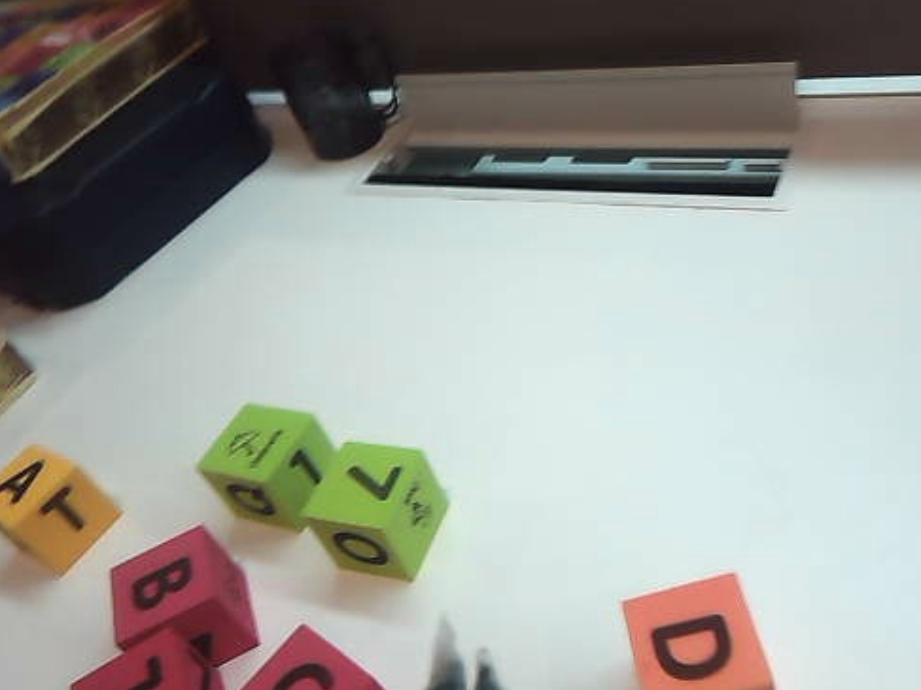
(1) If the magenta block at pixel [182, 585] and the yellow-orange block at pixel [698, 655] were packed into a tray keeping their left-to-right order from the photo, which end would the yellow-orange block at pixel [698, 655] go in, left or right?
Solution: right
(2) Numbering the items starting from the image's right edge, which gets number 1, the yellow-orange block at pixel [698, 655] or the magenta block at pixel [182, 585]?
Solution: the yellow-orange block
